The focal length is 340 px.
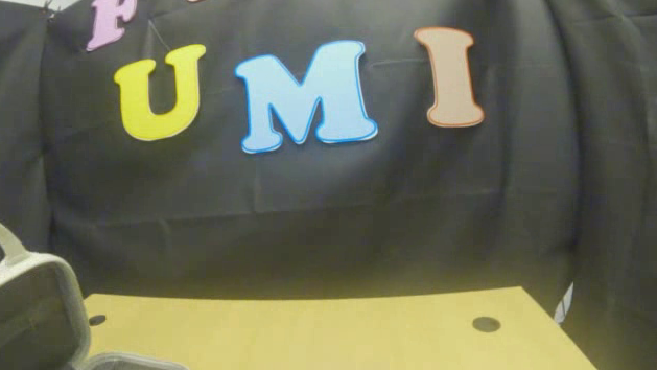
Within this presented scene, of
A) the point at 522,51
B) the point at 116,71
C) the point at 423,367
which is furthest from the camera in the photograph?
the point at 116,71

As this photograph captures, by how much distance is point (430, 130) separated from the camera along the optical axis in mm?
835

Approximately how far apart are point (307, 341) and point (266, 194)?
0.449 meters

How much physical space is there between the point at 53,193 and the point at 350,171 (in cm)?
101.7

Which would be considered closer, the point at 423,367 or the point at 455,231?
the point at 423,367

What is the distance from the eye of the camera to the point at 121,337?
0.578m

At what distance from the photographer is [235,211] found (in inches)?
35.28

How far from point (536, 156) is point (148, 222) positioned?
110.6cm

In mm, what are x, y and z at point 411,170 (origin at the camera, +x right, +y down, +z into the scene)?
(204, -47, 845)

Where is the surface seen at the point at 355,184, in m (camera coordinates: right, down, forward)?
(0.068, -0.004, 0.859)

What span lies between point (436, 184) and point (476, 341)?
444mm

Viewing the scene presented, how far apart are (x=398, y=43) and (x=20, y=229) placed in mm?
1333

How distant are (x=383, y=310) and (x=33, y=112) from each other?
1.339 metres

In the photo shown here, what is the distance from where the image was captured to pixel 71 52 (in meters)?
0.904

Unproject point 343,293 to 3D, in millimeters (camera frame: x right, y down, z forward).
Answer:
(43, 324, 881)

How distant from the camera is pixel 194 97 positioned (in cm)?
89.1

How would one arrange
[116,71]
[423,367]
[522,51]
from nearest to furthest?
[423,367] < [522,51] < [116,71]

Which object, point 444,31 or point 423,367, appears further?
point 444,31

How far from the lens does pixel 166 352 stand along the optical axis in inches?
20.64

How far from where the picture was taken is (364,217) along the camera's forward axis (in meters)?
0.862

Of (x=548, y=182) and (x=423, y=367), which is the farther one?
(x=548, y=182)

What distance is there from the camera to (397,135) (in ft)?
2.751

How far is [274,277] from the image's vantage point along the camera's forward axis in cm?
89.7
